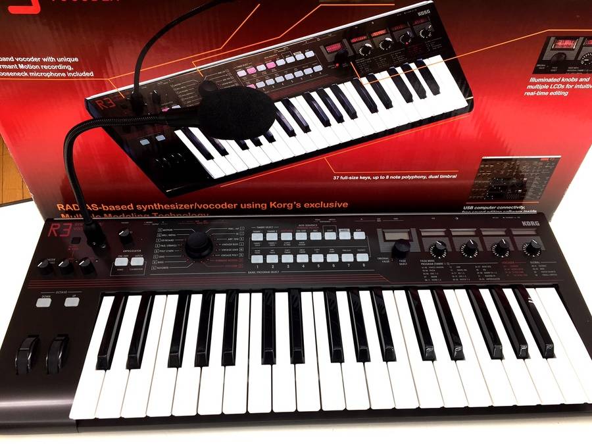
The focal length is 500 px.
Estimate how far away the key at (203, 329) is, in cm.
52.8
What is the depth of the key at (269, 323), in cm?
53.1
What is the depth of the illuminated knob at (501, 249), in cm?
59.7
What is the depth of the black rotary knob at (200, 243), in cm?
59.1
